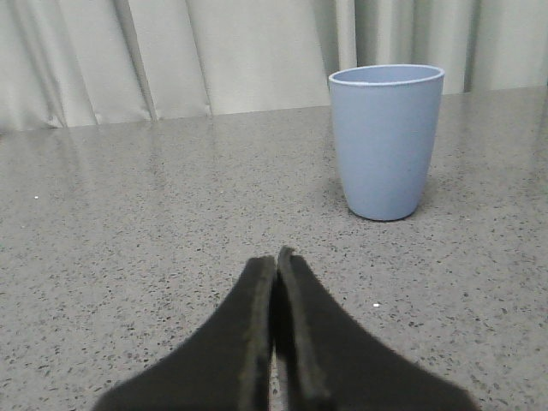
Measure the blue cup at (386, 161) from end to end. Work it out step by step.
Actual span ≈ 12.1 cm
Edge pixels: (386, 65), (386, 220)
Span in the image = 220 − 65 = 155 px
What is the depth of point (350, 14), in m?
0.631
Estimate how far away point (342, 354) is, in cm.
7.0
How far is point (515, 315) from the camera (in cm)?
21.6
